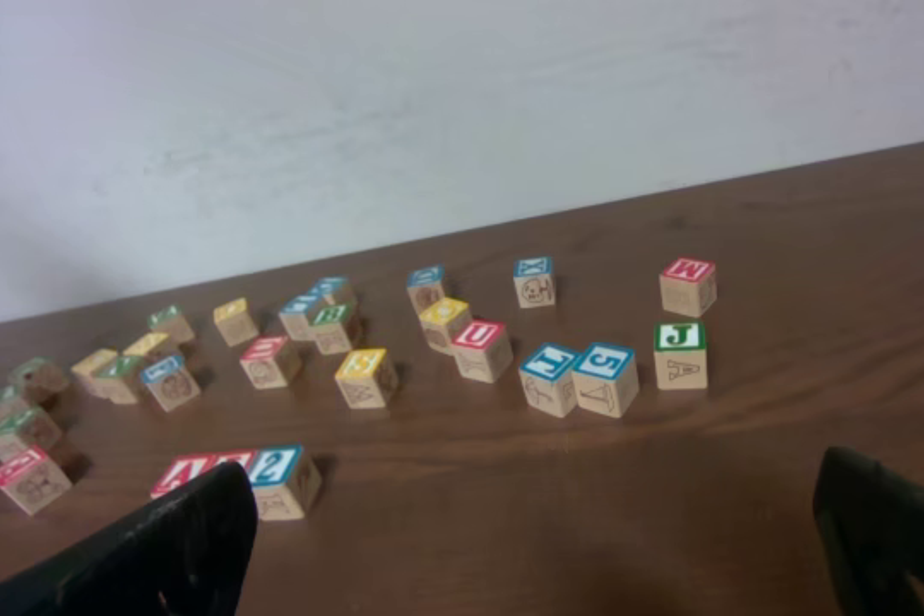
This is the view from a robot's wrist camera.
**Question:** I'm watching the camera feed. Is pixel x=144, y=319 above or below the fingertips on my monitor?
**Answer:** above

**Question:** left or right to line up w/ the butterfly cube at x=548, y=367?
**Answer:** right

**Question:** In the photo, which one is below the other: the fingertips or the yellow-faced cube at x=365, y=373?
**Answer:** the fingertips

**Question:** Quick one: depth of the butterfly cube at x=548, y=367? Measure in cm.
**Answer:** about 34.3 centimeters

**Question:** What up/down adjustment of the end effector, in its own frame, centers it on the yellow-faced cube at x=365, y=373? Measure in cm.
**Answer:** 12.9 centimeters down

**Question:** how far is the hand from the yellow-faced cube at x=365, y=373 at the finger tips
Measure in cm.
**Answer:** about 30.3 centimeters

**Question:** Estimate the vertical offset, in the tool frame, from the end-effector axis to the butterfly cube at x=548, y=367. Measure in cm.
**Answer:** 10.6 centimeters down

